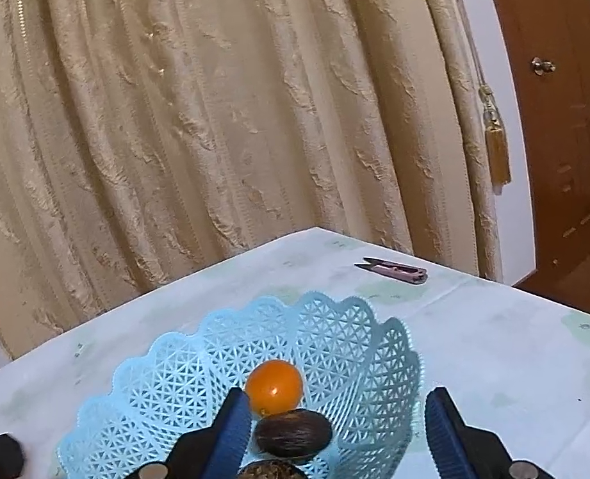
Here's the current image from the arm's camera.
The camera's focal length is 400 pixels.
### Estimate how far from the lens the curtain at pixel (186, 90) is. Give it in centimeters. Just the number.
64.4

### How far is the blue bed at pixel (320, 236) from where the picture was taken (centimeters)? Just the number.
no blue bed visible

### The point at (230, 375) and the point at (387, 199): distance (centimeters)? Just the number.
67.4

